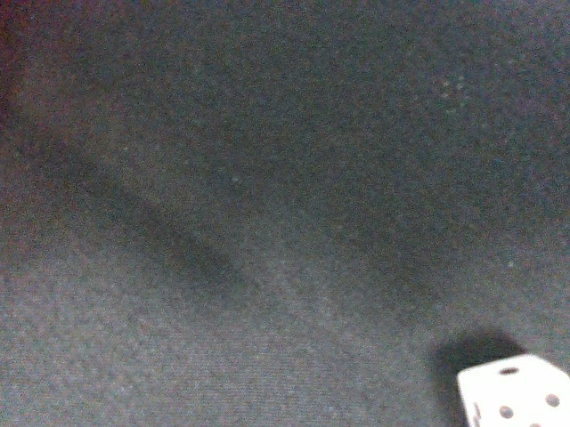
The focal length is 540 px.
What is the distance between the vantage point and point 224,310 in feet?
0.363

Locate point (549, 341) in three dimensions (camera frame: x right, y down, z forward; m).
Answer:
(0.053, 0.025, 0.109)

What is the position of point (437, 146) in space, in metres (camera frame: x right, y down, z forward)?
(0.031, -0.014, 0.110)

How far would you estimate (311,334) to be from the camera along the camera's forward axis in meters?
0.110

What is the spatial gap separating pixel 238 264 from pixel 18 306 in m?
0.046

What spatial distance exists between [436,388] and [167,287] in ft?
0.190

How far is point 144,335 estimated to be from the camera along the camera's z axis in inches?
4.37

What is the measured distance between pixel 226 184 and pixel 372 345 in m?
0.044

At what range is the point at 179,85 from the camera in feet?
0.365

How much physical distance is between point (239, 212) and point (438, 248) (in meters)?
0.041

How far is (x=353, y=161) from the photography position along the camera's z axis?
0.362ft

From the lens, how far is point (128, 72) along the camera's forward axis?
4.40 inches

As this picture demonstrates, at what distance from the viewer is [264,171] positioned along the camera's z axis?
111mm

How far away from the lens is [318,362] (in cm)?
11.0

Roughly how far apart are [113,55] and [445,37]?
2.66 inches

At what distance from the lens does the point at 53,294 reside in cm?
11.1

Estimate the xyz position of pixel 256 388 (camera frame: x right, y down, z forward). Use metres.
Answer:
(-0.006, 0.035, 0.110)

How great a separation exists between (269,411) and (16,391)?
0.170ft
